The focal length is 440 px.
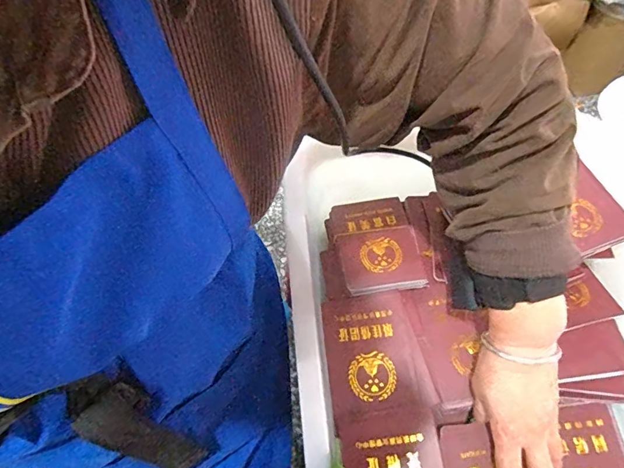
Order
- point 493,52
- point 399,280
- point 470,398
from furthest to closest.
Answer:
point 399,280
point 470,398
point 493,52

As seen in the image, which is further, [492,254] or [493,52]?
[492,254]

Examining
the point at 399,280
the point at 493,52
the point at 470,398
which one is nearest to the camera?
the point at 493,52

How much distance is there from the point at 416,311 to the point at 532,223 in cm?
17.6

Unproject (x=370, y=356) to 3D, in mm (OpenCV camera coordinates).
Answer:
(58, 123, 440)

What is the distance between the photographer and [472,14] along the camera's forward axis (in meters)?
0.246

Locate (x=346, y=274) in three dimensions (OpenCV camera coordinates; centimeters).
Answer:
(3.7, 4.4, 47.9)

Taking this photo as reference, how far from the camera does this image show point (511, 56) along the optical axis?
0.263m

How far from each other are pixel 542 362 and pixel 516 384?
0.028 meters

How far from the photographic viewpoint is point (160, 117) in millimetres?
182

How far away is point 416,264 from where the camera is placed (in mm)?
483

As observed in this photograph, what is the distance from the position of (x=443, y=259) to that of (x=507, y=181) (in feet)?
0.668

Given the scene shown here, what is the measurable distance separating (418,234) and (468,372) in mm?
161

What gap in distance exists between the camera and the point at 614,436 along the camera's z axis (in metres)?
0.426

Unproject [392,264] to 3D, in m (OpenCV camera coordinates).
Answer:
(0.089, 0.034, 0.481)

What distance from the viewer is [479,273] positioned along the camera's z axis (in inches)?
14.12

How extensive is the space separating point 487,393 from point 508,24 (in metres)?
0.286

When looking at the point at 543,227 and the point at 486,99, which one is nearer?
the point at 486,99

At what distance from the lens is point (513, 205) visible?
0.308 meters

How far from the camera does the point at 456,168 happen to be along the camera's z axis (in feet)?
1.067

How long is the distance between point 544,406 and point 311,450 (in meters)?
0.193

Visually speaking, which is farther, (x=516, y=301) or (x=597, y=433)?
(x=597, y=433)

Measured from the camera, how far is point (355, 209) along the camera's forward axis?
528 mm
